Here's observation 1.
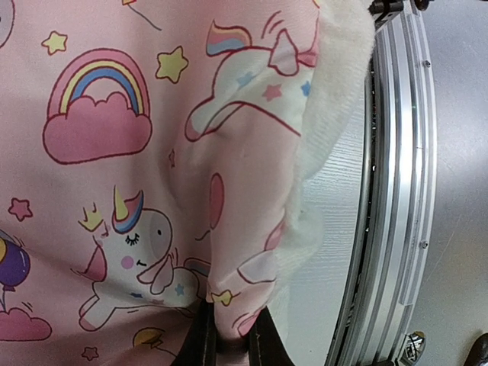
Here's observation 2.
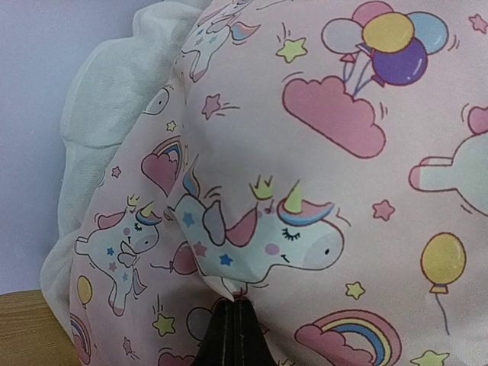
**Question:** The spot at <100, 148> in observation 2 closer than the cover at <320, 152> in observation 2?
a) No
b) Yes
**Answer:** a)

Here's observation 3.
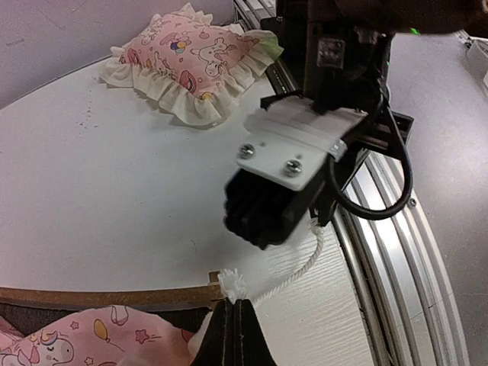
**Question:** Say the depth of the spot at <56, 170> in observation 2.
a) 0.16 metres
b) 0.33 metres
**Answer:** b)

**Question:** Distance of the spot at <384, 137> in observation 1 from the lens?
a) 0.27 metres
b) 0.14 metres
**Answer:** a)

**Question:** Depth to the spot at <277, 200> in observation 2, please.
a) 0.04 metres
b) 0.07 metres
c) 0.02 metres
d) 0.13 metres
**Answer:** b)

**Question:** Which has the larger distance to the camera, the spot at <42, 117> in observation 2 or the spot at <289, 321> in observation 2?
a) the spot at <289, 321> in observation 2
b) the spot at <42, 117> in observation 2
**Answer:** b)

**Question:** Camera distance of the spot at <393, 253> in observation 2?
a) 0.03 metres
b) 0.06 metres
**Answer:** b)

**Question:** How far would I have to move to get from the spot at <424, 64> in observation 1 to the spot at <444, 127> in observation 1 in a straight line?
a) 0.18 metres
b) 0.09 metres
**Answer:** b)

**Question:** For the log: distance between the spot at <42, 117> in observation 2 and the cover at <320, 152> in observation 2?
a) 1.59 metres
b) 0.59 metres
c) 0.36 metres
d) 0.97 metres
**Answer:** c)

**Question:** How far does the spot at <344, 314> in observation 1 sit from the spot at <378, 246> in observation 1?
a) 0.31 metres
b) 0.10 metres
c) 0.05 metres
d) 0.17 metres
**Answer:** b)

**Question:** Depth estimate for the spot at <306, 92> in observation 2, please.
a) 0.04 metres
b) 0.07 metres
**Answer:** b)

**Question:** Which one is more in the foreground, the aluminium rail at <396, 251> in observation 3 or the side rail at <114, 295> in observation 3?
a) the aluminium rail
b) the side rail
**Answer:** b)

